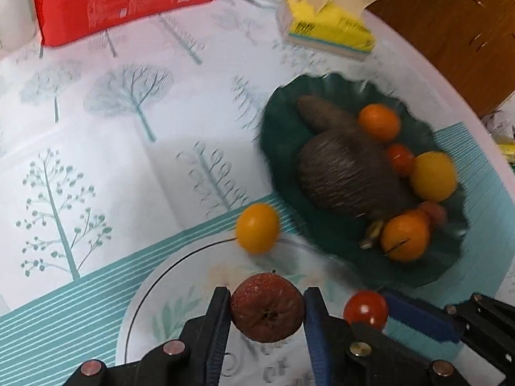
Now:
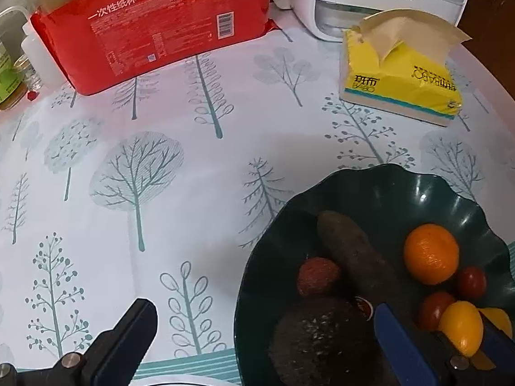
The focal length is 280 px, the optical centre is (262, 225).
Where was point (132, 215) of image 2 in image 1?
[136, 118]
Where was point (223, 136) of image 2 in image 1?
[203, 62]
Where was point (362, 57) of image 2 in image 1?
[302, 10]
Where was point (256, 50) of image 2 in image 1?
[209, 10]
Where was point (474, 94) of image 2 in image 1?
[382, 43]
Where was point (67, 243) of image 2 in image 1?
[66, 153]
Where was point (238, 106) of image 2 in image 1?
[208, 44]
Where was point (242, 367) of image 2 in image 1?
[282, 195]
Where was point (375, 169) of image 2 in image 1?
[326, 75]
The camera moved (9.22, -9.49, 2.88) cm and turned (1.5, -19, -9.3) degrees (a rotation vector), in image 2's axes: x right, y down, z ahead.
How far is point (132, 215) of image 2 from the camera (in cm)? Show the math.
Match in image 1: (136, 118)
Lens distortion: too large to triangulate
Depth by eye ≈ 22.1 cm
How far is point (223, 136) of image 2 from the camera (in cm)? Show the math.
Match in image 1: (203, 62)
Lens distortion: too large to triangulate
Depth by eye ≈ 25.3 cm
